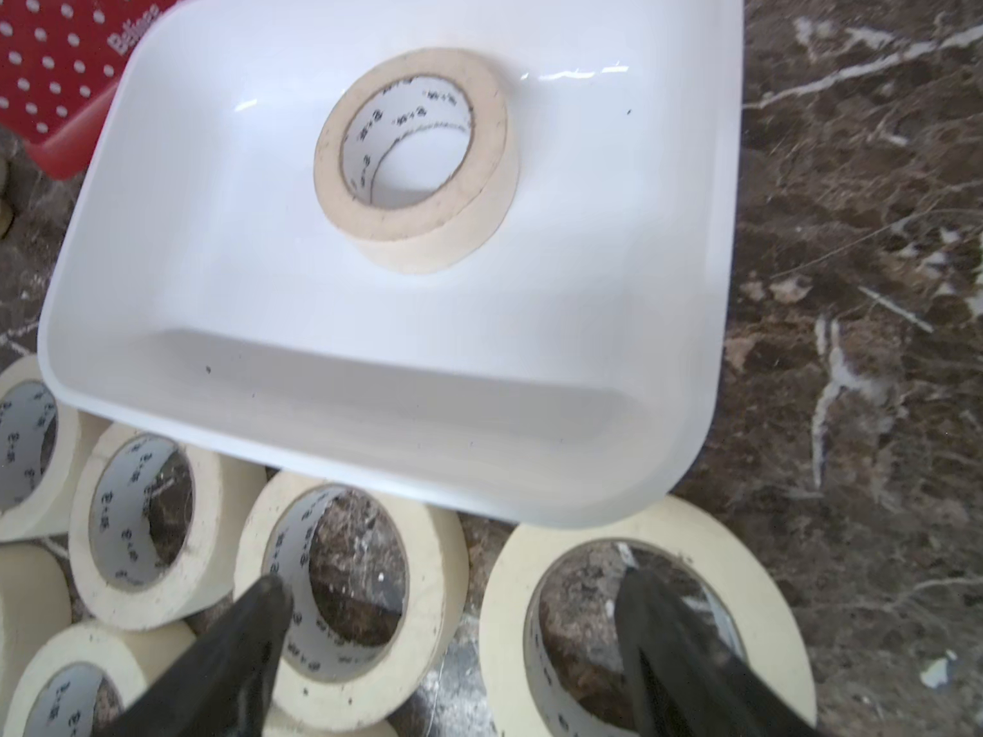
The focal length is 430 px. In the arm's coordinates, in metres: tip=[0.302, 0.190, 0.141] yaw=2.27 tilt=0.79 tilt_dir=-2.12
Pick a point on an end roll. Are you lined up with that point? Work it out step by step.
End roll: at (515, 607)
Spot straight below the gripper: (526, 539)
Gap right in the image ~ -0.006 m
Gap up in the image ~ -0.025 m
Image right, in the arm's axes = (cos(yaw), sin(yaw)) = (cos(2.27), sin(2.27)) = (-0.644, 0.765)
Image up, in the arm's axes = (-sin(yaw), cos(yaw)) = (-0.765, -0.644)
Move = gap right * image right + gap up * image up = -0.006 * (-0.644, 0.765) + (-0.025) * (-0.765, -0.644) = (0.023, 0.012) m
Goal = tip + move = (0.302, 0.190) + (0.023, 0.012) = (0.325, 0.202) m
Length of the move = sqrt(0.023**2 + 0.012**2) = 0.026 m
Lined up (within 0.02 m)? 0.026 >= 0.02, so no
